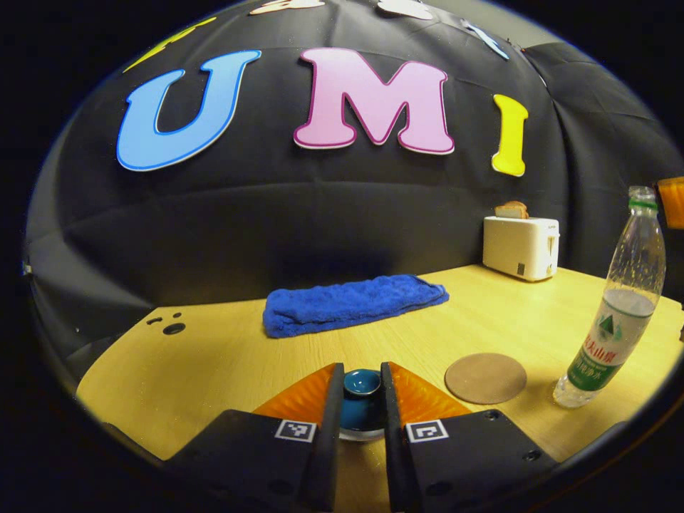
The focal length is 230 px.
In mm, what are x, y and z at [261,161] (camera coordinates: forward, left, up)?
(370, 150, 199)

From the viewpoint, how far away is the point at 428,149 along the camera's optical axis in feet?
1.355

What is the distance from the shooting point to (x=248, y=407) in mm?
185

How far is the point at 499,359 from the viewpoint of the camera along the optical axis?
0.672 ft

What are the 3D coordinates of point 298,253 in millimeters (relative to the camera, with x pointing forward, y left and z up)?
(458, 89, 8)

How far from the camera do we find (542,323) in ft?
0.811

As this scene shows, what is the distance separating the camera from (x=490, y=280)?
45.9cm

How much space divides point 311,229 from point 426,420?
41.0 cm

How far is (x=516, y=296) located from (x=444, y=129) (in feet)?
1.443

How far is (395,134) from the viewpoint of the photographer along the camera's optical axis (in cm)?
39.7

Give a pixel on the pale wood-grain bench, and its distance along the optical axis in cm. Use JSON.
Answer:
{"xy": [235, 348], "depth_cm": 30.7}

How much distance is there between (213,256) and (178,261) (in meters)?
0.093

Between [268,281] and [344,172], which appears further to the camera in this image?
[268,281]

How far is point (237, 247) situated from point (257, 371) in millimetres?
277

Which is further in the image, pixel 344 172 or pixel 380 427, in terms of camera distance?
pixel 344 172

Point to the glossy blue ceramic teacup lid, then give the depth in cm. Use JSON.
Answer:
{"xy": [361, 385], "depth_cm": 11.6}

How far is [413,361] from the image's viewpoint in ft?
0.813

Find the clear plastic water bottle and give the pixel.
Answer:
(617,313)

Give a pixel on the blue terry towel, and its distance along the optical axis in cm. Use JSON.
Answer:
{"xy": [349, 303], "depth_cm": 41.0}

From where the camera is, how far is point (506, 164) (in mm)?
447

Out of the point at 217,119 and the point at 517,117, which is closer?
the point at 217,119
